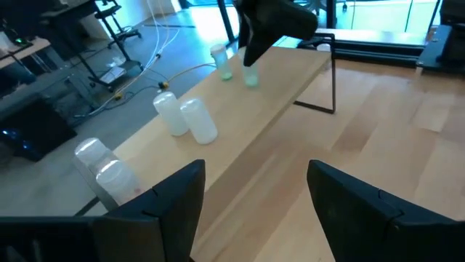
The white bottle at (x=196, y=113) is on the left or the right of the end effector?

Left.

How far away from the viewer does the white bottle at (x=196, y=113) sit, in centimeters?

30.1 cm.

